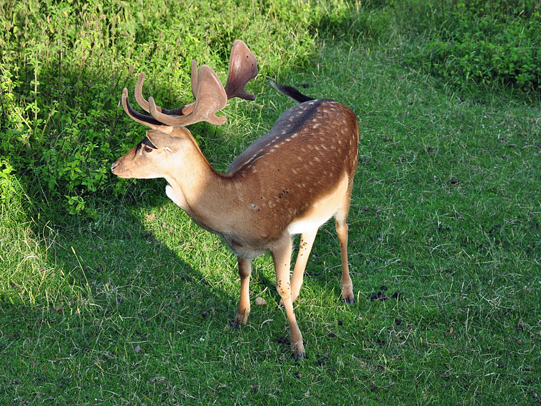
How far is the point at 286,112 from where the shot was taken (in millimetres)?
10298

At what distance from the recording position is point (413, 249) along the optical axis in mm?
11252

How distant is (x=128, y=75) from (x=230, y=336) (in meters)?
4.51

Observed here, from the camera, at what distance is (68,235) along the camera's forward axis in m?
11.3

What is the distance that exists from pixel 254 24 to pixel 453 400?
8626 millimetres

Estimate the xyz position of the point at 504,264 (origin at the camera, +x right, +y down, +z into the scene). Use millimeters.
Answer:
(2057, 543, 10680)

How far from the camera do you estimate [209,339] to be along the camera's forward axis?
9.27m

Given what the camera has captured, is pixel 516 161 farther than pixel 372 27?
No

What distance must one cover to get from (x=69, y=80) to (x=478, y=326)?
4.98 m

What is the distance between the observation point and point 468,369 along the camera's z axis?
8612 mm

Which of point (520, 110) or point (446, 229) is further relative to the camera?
point (520, 110)

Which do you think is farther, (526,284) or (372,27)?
(372,27)

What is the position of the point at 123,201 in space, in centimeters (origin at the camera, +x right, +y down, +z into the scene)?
(-144, -2, 1187)

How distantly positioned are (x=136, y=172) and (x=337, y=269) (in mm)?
3836

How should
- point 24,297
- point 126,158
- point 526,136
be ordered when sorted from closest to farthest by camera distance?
point 126,158, point 24,297, point 526,136

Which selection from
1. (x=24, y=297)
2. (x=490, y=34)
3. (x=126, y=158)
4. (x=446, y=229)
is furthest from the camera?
(x=490, y=34)

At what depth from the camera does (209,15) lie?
15260 millimetres

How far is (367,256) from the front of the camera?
36.8 feet

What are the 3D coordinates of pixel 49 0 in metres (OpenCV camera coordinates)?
(-2.29, -2.10, 12.55)

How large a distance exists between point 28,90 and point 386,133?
4444mm

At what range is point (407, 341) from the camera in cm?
924

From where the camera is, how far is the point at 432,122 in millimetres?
14820

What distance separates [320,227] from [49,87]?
307 centimetres
